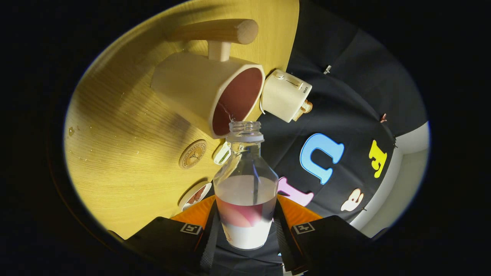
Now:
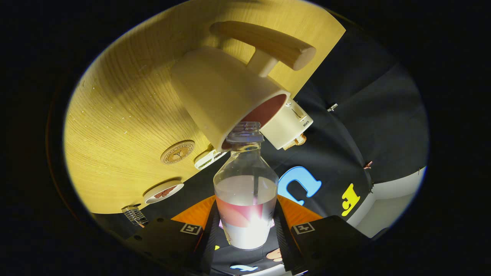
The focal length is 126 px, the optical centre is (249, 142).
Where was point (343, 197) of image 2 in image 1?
[370, 156]
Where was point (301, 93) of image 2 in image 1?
[292, 64]
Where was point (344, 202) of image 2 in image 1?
[373, 162]
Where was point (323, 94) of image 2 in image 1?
[313, 59]
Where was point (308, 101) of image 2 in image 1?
[302, 69]
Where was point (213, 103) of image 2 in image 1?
[191, 99]
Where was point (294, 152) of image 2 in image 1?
[306, 121]
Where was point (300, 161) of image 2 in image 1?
[315, 128]
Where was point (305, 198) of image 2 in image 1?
[332, 165]
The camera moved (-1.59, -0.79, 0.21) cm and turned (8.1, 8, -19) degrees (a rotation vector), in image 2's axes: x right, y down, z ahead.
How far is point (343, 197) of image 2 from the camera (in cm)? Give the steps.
Match in image 1: (370, 156)
Lens distortion: too large to triangulate
Estimated depth: about 76.8 cm
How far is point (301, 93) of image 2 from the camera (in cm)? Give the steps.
Match in image 1: (292, 64)
Lens distortion: too large to triangulate
Estimated depth: about 97.5 cm
